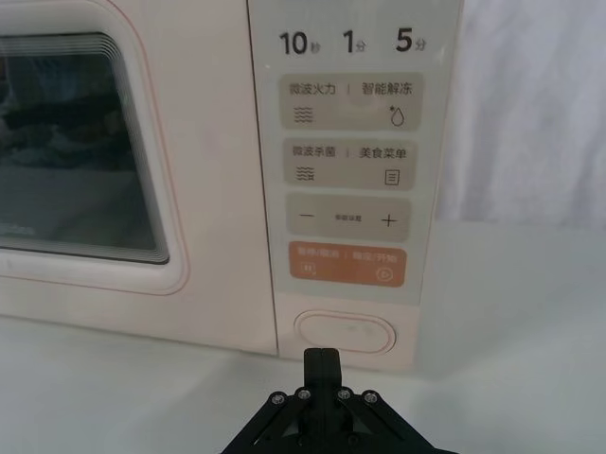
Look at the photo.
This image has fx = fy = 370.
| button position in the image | (343, 331) |
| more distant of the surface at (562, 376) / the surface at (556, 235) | the surface at (556, 235) |
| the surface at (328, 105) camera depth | 153 millimetres |
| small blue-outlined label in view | 0 |
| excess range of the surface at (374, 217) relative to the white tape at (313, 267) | white tape not found |
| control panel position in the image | (347, 43) |
